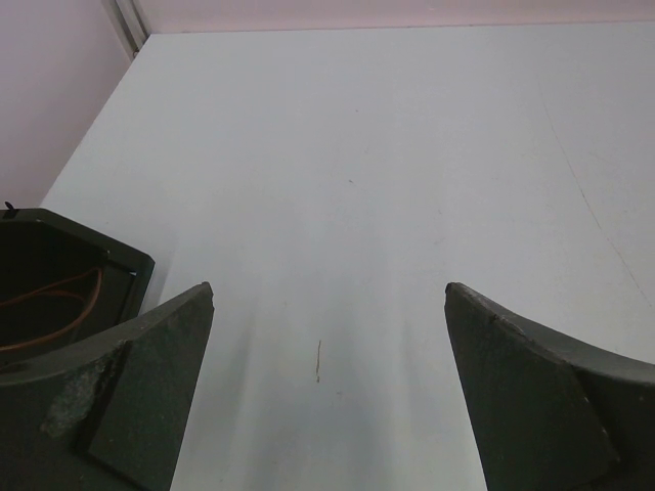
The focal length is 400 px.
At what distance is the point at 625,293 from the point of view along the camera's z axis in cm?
25.0

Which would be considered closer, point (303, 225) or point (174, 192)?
point (303, 225)

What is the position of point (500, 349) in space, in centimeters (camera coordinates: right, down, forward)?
(4.3, 2.6, 10.2)

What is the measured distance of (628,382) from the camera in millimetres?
63

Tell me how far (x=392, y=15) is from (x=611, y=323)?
0.41 meters

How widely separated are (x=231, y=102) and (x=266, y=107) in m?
0.04

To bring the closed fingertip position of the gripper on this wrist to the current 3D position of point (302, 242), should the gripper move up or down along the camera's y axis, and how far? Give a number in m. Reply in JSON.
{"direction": "up", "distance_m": 0.022}

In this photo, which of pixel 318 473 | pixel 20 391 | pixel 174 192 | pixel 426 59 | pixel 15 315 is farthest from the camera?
pixel 426 59

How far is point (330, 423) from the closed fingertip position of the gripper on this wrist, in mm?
103

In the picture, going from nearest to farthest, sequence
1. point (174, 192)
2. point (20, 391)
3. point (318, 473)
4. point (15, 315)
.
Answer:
point (20, 391)
point (318, 473)
point (15, 315)
point (174, 192)

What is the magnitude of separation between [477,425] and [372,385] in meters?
0.11

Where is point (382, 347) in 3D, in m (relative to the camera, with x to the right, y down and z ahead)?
(0.031, 0.059, 0.240)

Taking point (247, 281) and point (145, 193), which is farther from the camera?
point (145, 193)

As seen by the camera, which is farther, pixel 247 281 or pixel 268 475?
pixel 247 281

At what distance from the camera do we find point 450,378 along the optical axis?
22.6cm

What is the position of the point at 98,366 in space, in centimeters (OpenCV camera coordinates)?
(-4.6, 2.4, 7.9)

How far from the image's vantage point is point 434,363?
0.23 meters

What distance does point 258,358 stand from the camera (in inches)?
9.48

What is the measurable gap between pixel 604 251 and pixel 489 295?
3.53 inches

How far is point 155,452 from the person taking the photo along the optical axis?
0.10 meters

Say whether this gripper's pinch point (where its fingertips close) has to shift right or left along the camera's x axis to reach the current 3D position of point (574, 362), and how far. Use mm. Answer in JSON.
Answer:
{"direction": "right", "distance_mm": 50}

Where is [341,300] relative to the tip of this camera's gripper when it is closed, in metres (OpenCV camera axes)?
(0.009, 0.016, 0.111)

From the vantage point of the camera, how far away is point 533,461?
0.09m

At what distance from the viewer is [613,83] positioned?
37.6 cm

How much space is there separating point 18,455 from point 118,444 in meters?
0.03

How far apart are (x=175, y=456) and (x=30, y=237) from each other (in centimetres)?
18.1

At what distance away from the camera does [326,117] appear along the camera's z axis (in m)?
0.38
